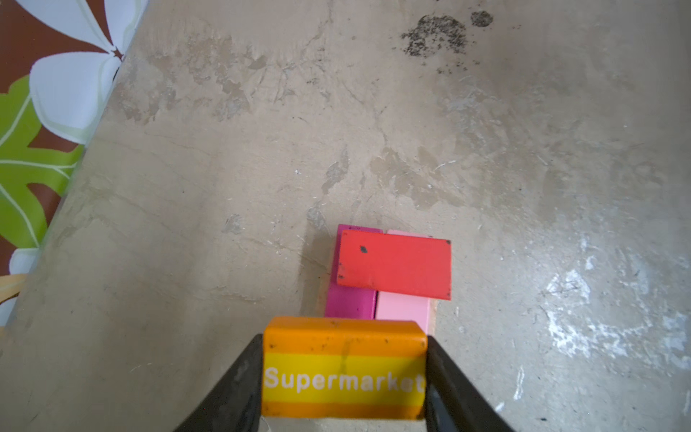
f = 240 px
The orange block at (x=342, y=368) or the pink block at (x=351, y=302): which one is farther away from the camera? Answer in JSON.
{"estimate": "pink block"}
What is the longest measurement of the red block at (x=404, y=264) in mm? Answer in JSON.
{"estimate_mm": 59}
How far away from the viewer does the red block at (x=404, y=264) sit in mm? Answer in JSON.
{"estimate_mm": 130}
